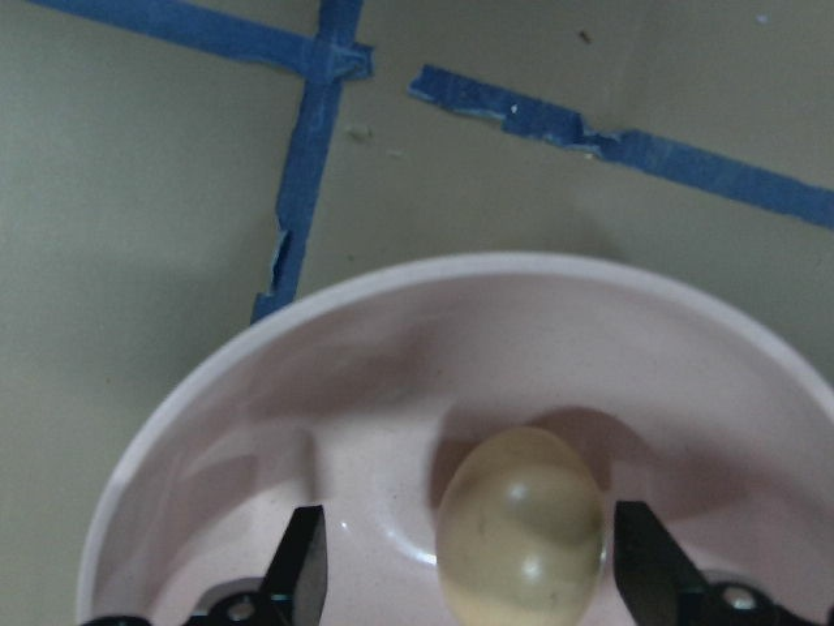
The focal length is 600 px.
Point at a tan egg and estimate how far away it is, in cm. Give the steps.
Location: (521, 523)
Edges: (437, 526), (605, 526)
Size in pixels = 605 - 437 = 168 px
Real size ≈ 4.1 cm
Distance = focal length × real size / size in pixels = 600 × 4.1 / 168 = 14.6 cm
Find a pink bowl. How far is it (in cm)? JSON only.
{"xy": [262, 393], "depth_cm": 15.4}
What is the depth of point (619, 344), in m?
0.15
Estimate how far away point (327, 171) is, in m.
0.15
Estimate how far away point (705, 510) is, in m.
0.16
